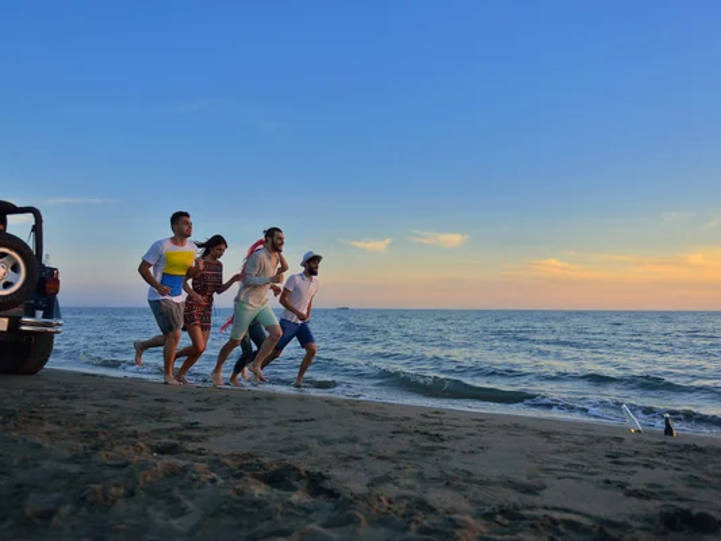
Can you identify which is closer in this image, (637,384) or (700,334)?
(637,384)

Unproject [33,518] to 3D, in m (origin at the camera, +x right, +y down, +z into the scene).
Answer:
(-1.23, 0.93, 2.26)

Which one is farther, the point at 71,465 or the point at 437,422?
the point at 437,422

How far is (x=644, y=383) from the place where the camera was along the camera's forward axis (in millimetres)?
11236

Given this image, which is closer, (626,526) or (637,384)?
(626,526)

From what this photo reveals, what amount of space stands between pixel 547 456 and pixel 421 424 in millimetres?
1298

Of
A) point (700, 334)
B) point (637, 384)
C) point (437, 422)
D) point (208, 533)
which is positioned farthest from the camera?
point (700, 334)

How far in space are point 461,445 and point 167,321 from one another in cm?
403

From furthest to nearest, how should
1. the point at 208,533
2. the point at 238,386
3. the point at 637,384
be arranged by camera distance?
the point at 637,384 > the point at 238,386 > the point at 208,533

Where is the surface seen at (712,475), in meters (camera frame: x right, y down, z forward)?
(1.95, 1.14, 3.33)

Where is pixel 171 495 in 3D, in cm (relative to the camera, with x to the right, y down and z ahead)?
(-80, 95, 254)

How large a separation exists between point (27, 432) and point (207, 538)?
2001 mm

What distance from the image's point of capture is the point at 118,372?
11067 millimetres

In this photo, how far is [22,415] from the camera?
4139 millimetres

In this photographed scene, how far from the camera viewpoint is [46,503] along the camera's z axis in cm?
241

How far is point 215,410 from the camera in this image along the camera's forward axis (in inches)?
196

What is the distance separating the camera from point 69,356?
1477 cm

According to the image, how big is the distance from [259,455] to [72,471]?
0.97 m

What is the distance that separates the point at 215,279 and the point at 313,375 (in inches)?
178

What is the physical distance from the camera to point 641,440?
4.60m

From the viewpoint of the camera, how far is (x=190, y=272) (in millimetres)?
6967

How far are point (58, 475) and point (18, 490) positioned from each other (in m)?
0.21

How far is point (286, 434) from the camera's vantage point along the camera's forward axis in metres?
4.04
